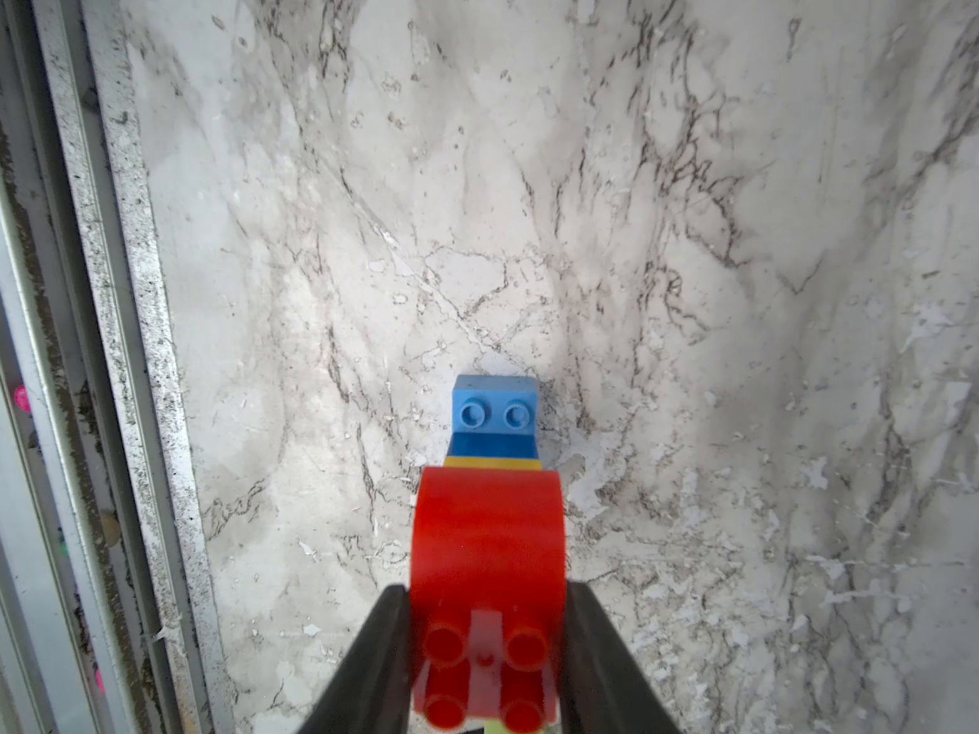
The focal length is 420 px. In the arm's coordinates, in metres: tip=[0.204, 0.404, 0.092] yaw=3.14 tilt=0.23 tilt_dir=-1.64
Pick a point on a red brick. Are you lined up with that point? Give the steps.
Red brick: pixel (486, 532)
Going straight down, the gripper lands at: (477, 613)
Gap right in the image ≈ 0.001 m
Gap up in the image ≈ 0.024 m
Image right, in the arm's axes = (cos(yaw), sin(yaw)) = (cos(3.14), sin(3.14)) = (-1.000, 0.002)
Image up, in the arm's axes = (-sin(yaw), cos(yaw)) = (-0.002, -1.000)
Move = gap right * image right + gap up * image up = 0.001 * (-1.000, 0.002) + 0.024 * (-0.002, -1.000) = (-0.001, -0.024) m
New position = tip + move = (0.204, 0.404) + (-0.001, -0.024) = (0.203, 0.380) m
Length of the move = sqrt((-0.001)^2 + (-0.024)^2) = 0.024 m
Lined up (within 0.02 m)? 0.024 >= 0.02, so no
